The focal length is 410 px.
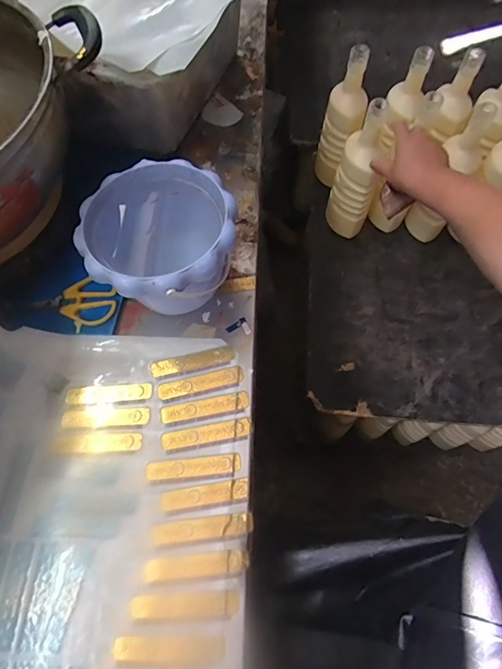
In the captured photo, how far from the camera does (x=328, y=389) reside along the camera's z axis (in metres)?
0.702

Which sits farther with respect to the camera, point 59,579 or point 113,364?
point 113,364

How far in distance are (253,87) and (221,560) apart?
0.648 metres

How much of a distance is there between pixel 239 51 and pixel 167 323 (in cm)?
50.0

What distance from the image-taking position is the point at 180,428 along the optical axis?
1.400ft

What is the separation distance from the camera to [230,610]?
357 millimetres

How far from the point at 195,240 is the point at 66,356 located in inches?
7.82

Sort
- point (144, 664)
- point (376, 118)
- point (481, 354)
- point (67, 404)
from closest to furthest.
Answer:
point (144, 664)
point (67, 404)
point (376, 118)
point (481, 354)

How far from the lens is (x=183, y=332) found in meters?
0.477

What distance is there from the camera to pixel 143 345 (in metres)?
0.470

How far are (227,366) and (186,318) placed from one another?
78 mm

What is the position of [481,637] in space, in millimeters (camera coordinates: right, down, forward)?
(130, 171, 230)

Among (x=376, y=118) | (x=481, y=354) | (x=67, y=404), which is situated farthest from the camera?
(x=481, y=354)

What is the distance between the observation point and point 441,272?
0.793 meters

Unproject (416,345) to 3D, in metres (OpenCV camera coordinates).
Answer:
(0.295, 0.020, 0.726)

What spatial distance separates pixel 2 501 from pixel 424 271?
75.6 centimetres

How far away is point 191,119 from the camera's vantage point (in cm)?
58.2

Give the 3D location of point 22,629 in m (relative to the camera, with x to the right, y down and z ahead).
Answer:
(-0.204, 0.264, 0.363)

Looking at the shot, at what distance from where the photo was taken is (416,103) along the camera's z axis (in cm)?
70.4

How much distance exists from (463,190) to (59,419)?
523mm

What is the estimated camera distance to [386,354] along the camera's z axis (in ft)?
2.368
